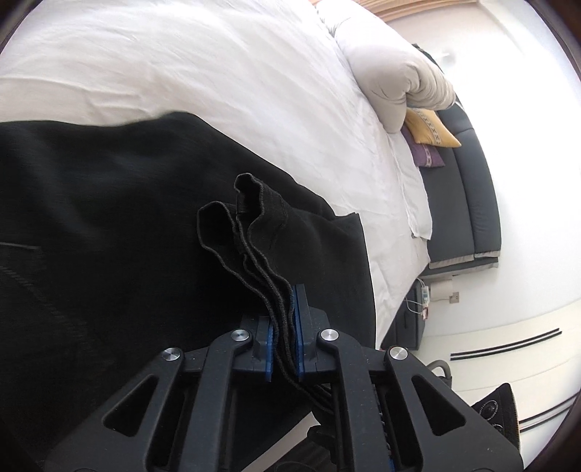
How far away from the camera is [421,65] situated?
0.64 m

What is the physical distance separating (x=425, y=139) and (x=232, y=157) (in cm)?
143.2

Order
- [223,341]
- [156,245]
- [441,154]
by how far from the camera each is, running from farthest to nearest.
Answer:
[441,154]
[156,245]
[223,341]

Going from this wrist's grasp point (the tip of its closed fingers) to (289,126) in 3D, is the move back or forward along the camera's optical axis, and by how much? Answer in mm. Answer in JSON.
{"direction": "forward", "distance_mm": 112}

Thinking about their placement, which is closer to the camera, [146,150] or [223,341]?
[223,341]

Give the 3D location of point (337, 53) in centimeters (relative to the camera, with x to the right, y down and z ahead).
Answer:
(20.0, -71.0, 64.6)

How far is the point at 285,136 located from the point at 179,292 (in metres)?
0.20

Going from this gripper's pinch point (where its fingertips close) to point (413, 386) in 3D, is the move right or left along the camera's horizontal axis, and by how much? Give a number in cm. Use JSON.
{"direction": "right", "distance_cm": 3.7}

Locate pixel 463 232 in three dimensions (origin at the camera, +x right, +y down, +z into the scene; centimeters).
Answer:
(121.0, -2.0, 117.6)

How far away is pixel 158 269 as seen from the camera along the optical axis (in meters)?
0.09

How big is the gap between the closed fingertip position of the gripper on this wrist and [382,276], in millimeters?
381

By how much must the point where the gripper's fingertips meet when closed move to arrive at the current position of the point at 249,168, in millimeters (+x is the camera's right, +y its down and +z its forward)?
(-26, -83, 24)

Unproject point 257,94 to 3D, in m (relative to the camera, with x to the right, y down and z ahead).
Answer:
(-0.031, -0.152, 0.205)

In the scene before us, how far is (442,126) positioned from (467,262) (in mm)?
954

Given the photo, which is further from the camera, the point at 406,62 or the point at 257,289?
the point at 406,62

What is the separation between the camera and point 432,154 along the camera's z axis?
116.9 cm

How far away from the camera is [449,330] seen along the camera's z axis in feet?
4.44

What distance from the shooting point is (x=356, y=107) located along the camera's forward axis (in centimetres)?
57.4

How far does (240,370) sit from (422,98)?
1215 mm

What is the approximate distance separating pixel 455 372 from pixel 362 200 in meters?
1.82

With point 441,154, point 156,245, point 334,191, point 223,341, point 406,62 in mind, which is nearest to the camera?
point 223,341

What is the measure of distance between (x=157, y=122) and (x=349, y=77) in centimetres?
82.6

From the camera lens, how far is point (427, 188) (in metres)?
1.26

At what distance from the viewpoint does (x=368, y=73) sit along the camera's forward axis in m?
0.72

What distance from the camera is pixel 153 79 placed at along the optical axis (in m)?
0.11

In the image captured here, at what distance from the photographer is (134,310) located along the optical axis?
78mm

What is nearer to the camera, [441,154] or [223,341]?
[223,341]
